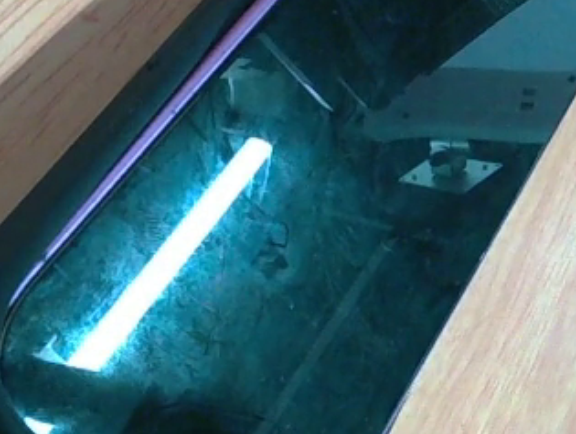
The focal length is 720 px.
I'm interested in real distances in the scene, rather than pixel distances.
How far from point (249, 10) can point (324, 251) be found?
39 millimetres

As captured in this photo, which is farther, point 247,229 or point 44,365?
point 247,229

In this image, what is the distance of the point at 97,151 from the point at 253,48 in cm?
3.0

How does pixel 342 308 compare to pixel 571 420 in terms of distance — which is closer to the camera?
pixel 342 308

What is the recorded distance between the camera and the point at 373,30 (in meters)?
0.124

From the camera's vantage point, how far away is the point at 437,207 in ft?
0.455

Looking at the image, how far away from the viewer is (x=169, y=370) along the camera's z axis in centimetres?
9.4

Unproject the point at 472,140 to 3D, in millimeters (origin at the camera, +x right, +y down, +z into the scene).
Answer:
(36, -15, 147)

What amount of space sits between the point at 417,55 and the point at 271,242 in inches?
1.90

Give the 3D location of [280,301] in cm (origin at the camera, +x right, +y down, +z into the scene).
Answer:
(-0.1, 1.3, 10.9)

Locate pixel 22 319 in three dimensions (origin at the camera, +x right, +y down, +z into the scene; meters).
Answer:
(-0.031, 0.012, 0.080)

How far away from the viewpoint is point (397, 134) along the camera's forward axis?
129 mm

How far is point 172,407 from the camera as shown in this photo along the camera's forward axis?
9.5 cm

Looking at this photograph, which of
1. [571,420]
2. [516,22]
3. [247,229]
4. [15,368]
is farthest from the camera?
[571,420]

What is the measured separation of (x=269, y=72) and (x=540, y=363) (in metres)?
0.142

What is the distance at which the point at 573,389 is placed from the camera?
0.228 metres

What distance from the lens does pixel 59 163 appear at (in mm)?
88

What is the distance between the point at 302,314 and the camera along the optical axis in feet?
0.368

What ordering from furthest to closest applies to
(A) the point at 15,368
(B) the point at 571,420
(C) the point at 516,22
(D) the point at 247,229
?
1. (B) the point at 571,420
2. (C) the point at 516,22
3. (D) the point at 247,229
4. (A) the point at 15,368

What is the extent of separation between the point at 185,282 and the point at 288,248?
20 mm

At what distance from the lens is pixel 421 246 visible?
13.5 centimetres

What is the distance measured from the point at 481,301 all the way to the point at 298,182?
0.089 meters

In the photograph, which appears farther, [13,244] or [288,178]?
[288,178]
